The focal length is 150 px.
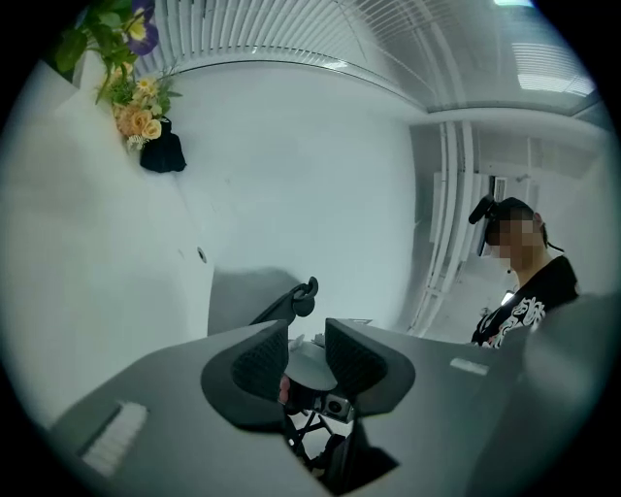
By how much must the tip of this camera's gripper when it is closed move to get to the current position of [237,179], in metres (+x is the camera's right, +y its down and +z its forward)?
(-0.322, -0.345, 0.441)

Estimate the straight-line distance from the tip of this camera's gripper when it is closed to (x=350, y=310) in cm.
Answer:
132.5

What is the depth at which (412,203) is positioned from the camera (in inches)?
53.95

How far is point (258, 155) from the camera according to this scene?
0.56 m

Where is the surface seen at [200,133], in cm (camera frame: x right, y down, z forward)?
(-44.3, -45.7, 41.1)

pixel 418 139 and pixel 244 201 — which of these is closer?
pixel 244 201

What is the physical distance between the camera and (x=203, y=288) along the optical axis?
14.45 inches

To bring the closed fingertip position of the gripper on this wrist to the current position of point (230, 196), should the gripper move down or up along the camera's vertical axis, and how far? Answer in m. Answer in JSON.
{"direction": "up", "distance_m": 0.270}

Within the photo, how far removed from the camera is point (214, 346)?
6.1 centimetres

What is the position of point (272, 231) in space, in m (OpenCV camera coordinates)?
(-0.191, -0.078, 0.700)

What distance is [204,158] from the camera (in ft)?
1.50

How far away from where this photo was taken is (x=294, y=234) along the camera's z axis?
0.77m

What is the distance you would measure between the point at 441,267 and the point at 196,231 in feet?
7.91

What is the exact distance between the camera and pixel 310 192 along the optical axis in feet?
2.44

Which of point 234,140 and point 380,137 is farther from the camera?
point 380,137

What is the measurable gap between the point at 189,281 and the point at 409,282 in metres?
2.53

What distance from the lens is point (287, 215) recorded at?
71.8cm

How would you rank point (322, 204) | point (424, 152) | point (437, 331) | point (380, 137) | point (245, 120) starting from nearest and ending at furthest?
point (245, 120)
point (322, 204)
point (380, 137)
point (424, 152)
point (437, 331)

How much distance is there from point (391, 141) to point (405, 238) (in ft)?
3.27

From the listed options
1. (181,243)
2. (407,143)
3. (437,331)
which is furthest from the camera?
(437,331)

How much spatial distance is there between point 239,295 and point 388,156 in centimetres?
142.8

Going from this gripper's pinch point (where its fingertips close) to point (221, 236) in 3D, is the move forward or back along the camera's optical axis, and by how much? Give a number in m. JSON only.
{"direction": "forward", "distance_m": 0.475}

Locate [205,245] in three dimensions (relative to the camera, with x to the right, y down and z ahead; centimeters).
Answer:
(-45.9, -1.0, 55.4)

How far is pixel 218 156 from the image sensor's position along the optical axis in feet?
1.59

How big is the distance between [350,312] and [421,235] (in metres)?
1.46

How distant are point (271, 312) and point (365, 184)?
0.95 meters

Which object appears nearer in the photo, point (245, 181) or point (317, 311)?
point (245, 181)
